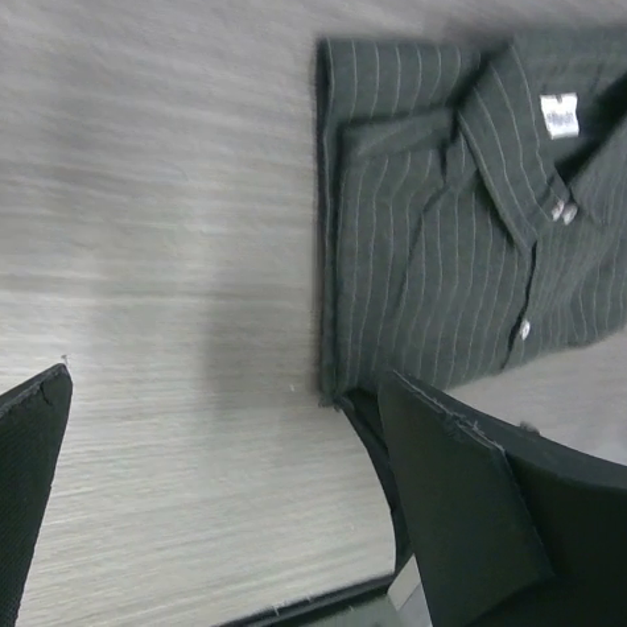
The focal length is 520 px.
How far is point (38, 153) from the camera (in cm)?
20.5
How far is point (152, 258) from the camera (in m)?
0.242
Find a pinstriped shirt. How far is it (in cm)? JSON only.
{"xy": [485, 174], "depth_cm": 28.5}
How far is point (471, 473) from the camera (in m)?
0.093
